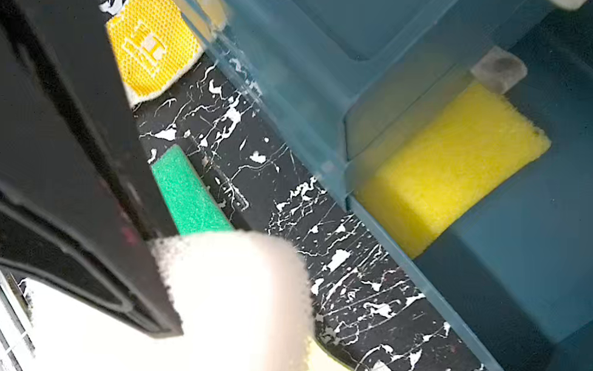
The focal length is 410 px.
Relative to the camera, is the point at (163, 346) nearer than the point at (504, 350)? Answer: Yes
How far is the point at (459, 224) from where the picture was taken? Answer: About 14.1 inches
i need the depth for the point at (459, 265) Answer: About 13.9 inches
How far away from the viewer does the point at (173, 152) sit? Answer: About 15.1 inches
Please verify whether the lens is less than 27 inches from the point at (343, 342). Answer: Yes
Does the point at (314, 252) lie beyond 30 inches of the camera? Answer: No
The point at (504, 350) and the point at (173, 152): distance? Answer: About 12.2 inches
